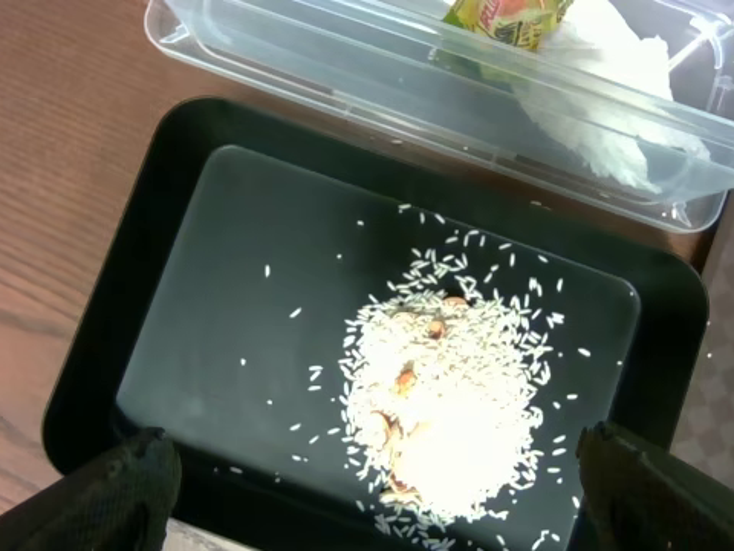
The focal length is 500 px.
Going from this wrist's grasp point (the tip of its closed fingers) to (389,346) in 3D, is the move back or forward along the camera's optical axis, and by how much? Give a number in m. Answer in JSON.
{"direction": "forward", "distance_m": 0.163}

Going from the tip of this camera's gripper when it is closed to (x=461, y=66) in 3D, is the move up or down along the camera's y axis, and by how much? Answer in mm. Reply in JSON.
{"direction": "up", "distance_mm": 116}

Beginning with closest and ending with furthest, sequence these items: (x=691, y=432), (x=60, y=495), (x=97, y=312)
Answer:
(x=60, y=495), (x=97, y=312), (x=691, y=432)

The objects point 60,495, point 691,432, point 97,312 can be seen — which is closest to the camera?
point 60,495

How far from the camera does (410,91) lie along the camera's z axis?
23.8cm

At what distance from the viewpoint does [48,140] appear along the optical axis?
27.6 cm

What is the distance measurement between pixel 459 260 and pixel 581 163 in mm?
79

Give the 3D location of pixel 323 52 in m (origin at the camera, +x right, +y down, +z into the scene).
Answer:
(-0.020, -0.104, 0.233)

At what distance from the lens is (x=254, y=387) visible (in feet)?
0.855

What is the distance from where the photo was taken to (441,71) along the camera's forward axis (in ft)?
0.666

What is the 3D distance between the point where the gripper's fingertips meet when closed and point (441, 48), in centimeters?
14.6

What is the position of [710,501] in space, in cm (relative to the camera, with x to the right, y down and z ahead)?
(4.3, 2.9, 6.2)

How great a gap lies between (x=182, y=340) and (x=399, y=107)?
0.167 metres

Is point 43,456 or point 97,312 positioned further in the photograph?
point 43,456

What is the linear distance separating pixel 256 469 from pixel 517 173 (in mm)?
208

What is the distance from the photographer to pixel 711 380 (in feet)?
0.845

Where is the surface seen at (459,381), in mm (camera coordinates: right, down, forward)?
(48, 55, 256)

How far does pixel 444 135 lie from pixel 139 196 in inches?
6.15

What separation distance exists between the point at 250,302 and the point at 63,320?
10.2 centimetres

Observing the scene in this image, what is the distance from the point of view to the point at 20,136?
0.276 meters

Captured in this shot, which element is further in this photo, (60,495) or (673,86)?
(673,86)

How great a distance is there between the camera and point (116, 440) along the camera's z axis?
259 millimetres

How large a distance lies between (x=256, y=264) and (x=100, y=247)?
0.087 meters

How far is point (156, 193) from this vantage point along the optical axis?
24.6 centimetres

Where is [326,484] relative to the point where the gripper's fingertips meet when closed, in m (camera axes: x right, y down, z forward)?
(-0.021, 0.074, 0.161)

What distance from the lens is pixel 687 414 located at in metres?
0.256
